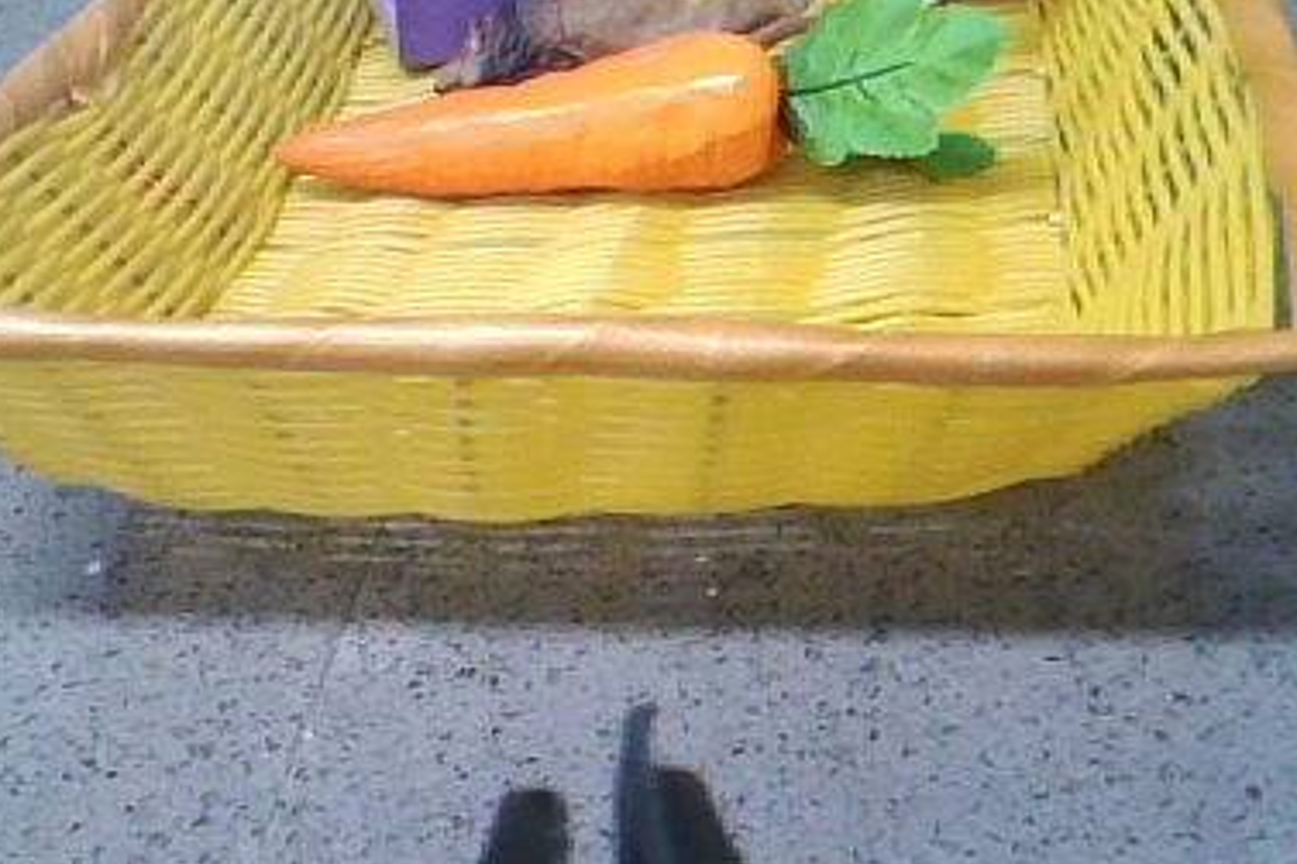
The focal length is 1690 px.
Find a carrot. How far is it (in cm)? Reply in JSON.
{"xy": [679, 111], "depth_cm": 44.0}
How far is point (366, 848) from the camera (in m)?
0.304
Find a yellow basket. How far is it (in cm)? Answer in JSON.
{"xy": [1161, 228], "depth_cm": 36.6}
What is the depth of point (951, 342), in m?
0.283
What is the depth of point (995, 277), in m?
0.417
